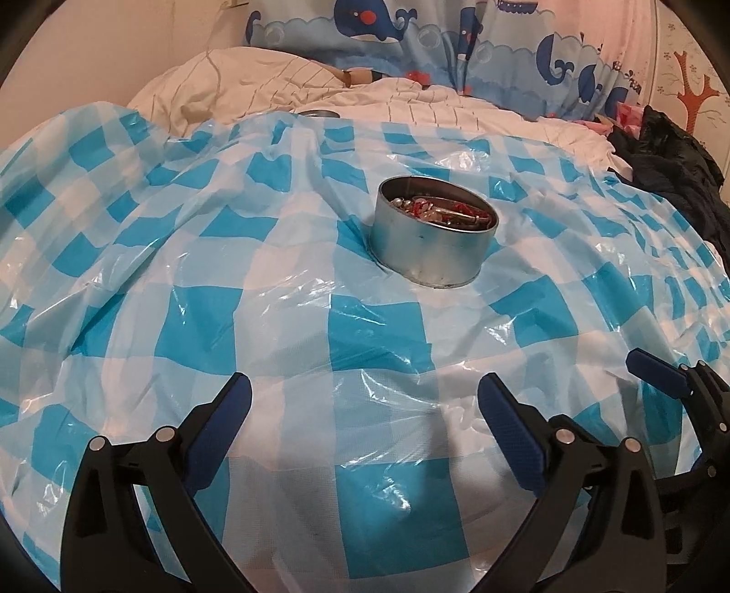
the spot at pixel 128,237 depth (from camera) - 16.5 cm
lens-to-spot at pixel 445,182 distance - 23.8 cm
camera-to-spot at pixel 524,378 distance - 13.4 cm
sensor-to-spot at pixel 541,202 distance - 28.1 cm
